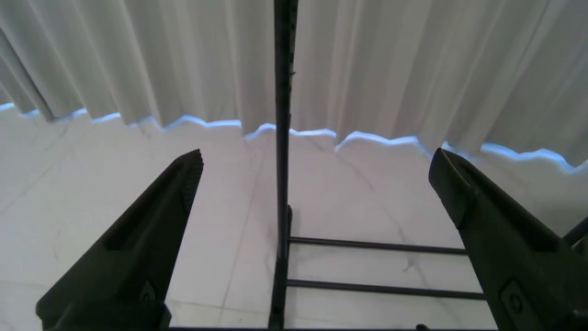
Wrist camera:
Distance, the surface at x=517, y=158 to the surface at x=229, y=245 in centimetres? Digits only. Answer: 129.3
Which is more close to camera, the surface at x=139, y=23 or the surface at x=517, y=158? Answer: surface at x=139, y=23
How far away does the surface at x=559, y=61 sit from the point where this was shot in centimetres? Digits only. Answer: 103.4
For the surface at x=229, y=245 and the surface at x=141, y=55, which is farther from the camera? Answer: surface at x=141, y=55
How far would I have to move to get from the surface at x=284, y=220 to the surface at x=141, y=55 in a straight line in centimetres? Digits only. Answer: 91.5
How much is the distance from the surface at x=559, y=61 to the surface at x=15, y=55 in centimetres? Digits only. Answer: 207.1
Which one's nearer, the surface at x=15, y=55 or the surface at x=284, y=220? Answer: surface at x=284, y=220
